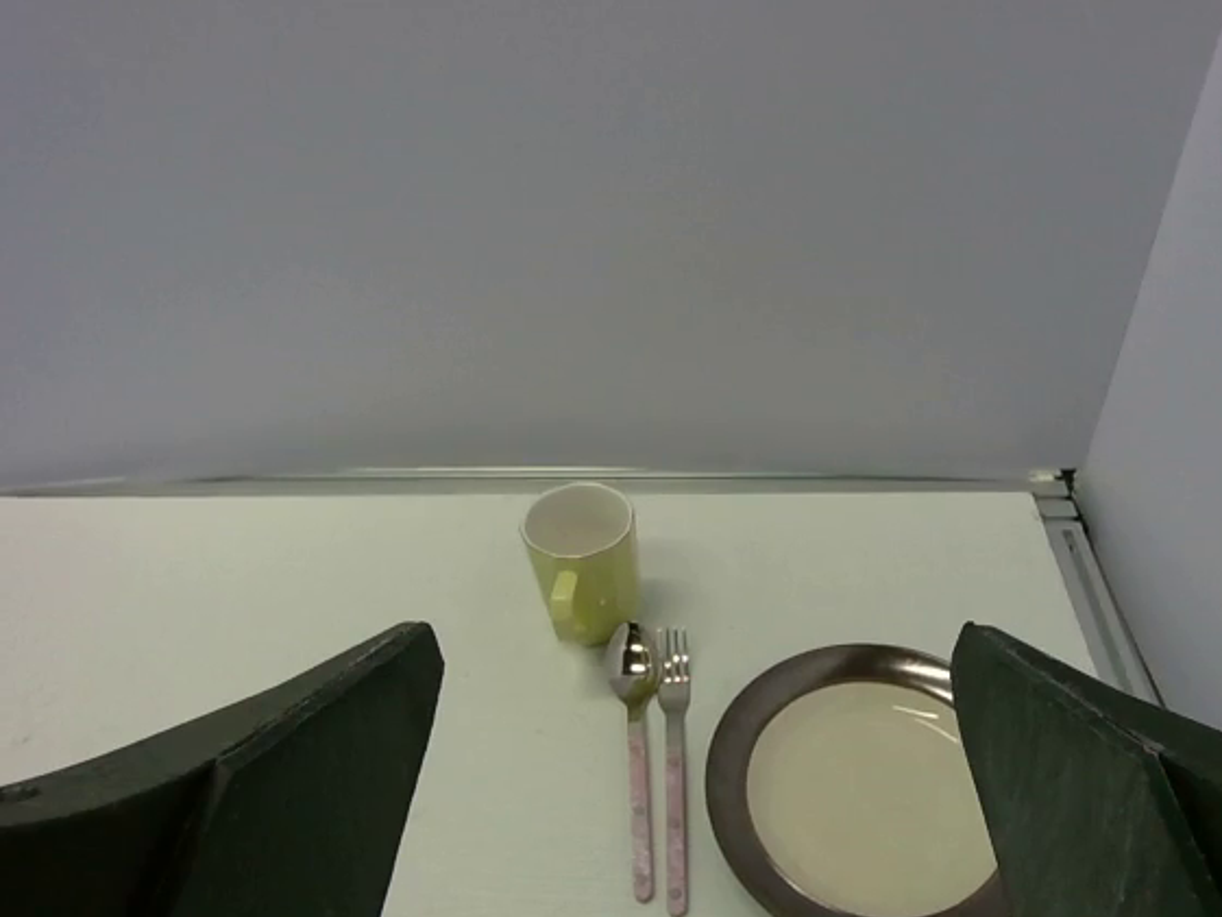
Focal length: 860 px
For a robot that picked up the plate seen at column 844, row 811, which way would it carry it to reach the mug, left or right in the frame?
left
Toward the mug seen at column 578, row 528, how far does the fork seen at column 676, row 691 need to go in each camera direction: left/right, up/down, forward/back? [m]
0.073 metres to the left, 0.121 metres up and 0.008 metres forward
Given a maximum jaw aperture of 0.2 metres, is the mug too wide to be grasped between the jaws? Write 1 for yes and 0 for no.
0
